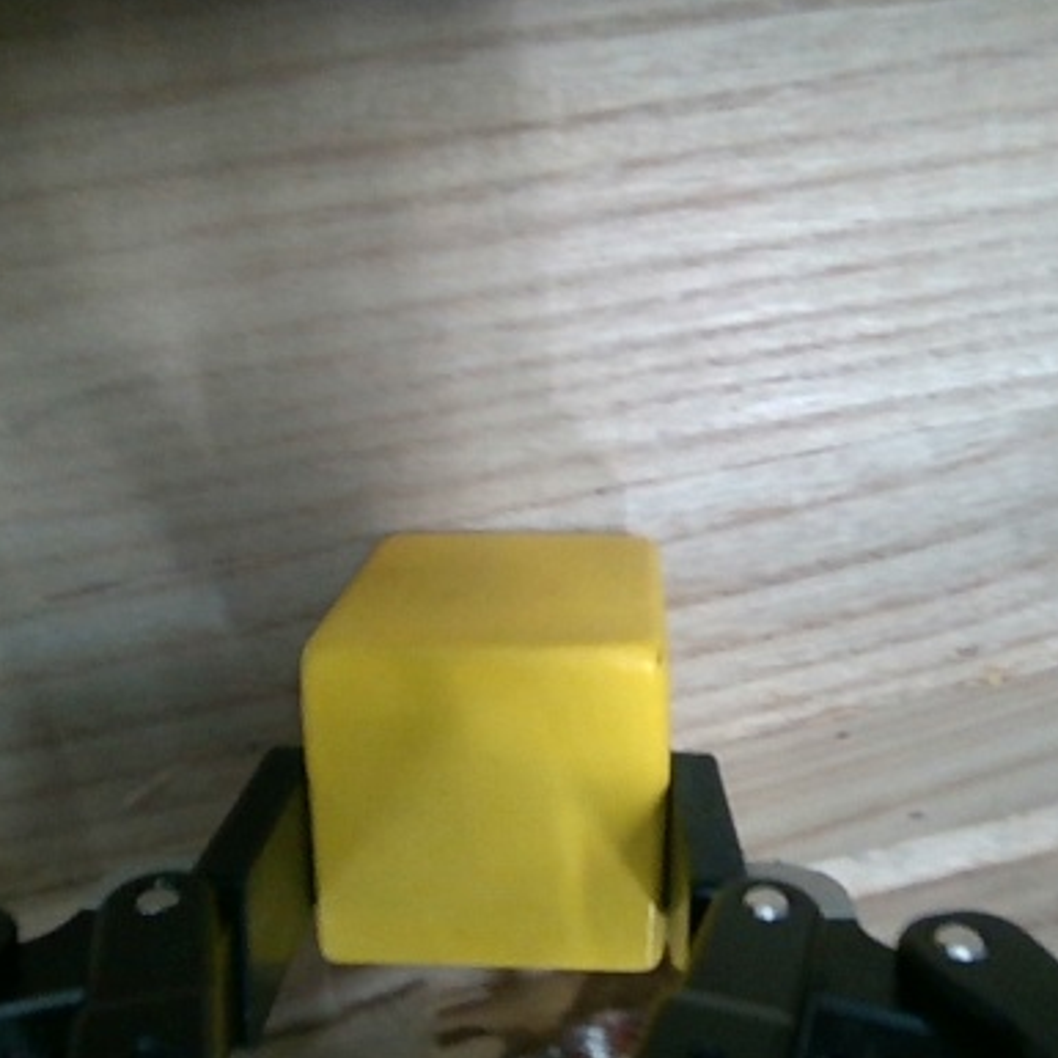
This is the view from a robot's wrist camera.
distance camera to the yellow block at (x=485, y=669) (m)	0.138
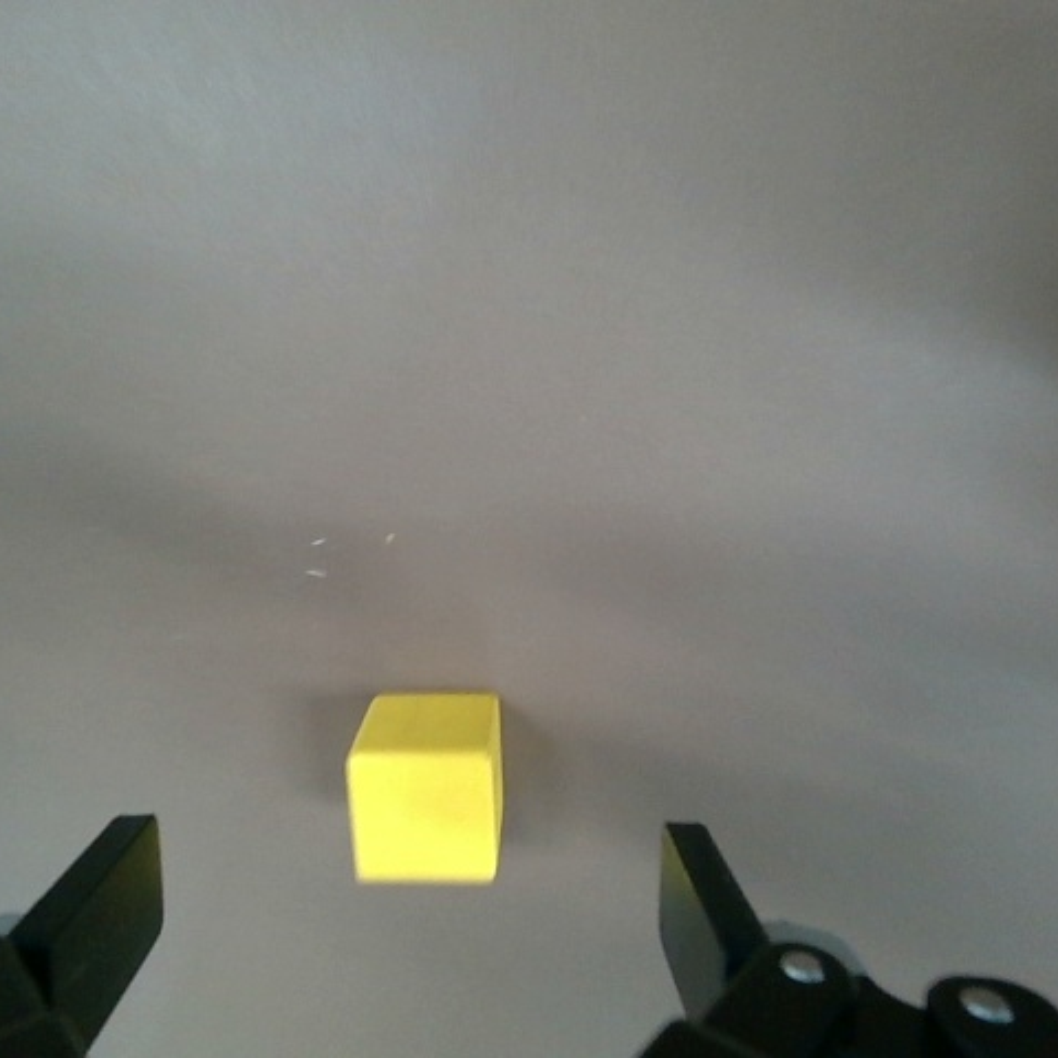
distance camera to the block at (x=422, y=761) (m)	0.286
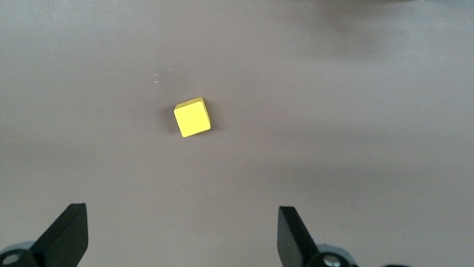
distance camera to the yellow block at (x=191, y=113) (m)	0.533
